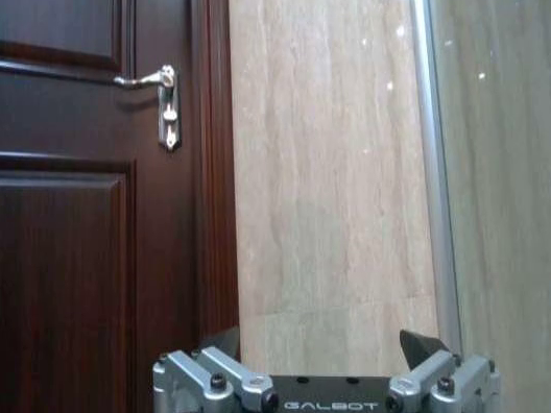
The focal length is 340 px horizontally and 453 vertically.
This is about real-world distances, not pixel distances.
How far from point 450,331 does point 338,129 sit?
44.8 centimetres

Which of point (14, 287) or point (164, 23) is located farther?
point (164, 23)

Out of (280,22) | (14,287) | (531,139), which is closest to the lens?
(14,287)

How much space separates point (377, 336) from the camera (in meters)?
0.754

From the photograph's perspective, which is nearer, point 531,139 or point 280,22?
point 280,22

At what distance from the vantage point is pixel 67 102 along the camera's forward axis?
739 mm

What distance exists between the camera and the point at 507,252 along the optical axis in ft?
2.984

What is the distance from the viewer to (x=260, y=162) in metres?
0.735

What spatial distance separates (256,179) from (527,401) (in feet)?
2.793

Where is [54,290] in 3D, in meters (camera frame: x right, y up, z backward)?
(-0.427, -0.123, -0.688)

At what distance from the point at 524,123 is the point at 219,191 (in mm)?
970

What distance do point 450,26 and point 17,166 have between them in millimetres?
1078

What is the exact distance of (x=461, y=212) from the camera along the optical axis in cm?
85.4

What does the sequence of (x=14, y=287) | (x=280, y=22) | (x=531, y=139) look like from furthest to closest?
(x=531, y=139), (x=280, y=22), (x=14, y=287)

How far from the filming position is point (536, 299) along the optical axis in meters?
0.922

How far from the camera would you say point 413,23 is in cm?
91.6

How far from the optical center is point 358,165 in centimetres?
80.5

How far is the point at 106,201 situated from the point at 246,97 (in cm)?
33.4

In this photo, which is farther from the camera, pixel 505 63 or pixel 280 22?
pixel 505 63

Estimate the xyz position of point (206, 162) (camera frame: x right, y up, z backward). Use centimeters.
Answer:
(-13.8, 6.5, -69.4)

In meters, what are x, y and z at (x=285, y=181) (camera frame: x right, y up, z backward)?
(0.021, 0.039, -0.744)

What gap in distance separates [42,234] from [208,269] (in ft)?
1.075

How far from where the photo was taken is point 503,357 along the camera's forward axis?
845 mm
